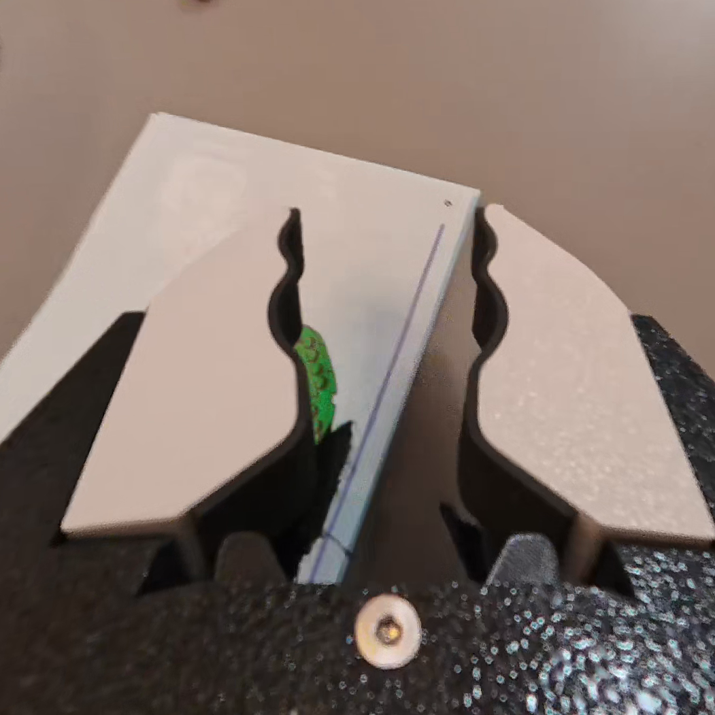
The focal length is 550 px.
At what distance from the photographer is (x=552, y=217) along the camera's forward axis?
0.157m

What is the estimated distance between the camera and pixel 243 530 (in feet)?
0.247

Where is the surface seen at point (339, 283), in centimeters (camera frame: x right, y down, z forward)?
(-0.5, -2.4, 16.8)

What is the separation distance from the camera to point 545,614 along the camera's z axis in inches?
2.20

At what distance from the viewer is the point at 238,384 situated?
82 millimetres

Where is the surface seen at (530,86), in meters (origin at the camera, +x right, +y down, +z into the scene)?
(0.058, -0.091, 0.167)

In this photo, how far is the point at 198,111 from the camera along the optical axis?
0.641 feet

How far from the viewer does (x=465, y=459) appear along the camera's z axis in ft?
0.258

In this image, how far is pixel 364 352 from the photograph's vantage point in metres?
0.162

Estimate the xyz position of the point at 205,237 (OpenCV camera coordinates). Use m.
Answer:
(-0.051, -0.042, 0.182)

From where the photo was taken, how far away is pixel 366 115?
0.179 m

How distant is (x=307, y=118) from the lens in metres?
0.184
